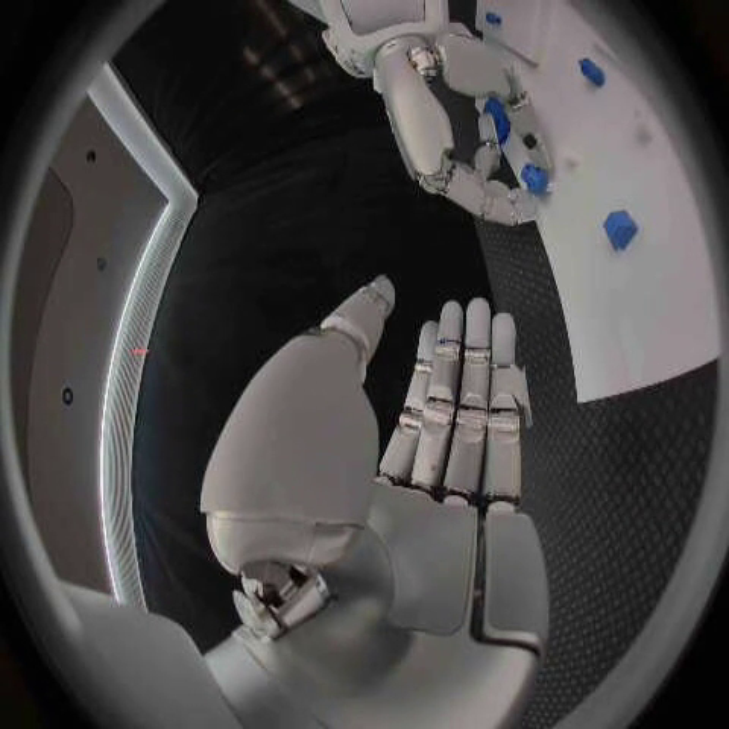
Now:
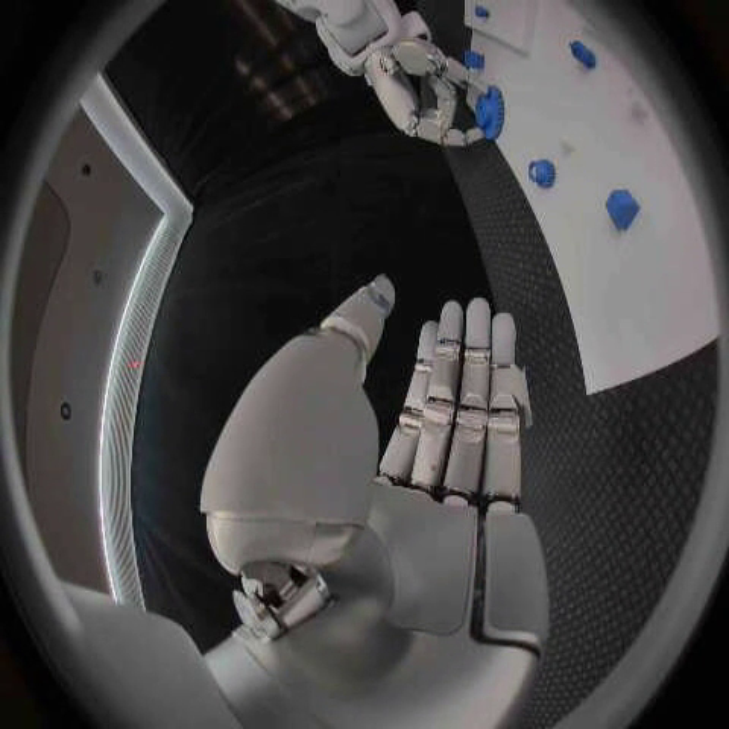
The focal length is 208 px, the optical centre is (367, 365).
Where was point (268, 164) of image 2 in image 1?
[273, 154]
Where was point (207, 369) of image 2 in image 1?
[209, 358]
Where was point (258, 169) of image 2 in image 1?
[264, 159]
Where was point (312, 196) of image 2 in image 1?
[317, 188]
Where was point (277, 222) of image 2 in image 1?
[281, 213]
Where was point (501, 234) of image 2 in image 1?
[503, 240]
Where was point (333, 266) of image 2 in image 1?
[336, 259]
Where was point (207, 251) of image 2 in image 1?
[210, 239]
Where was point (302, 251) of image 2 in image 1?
[306, 243]
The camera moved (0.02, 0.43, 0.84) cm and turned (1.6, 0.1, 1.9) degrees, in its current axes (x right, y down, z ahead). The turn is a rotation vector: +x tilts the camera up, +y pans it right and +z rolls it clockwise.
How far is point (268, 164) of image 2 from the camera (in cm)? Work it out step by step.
Match in image 1: (273, 154)
Lens distortion: too large to triangulate
Estimated depth: about 129.2 cm
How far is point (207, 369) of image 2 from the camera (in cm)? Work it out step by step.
Match in image 1: (209, 358)
Lens distortion: too large to triangulate
Estimated depth: about 83.1 cm
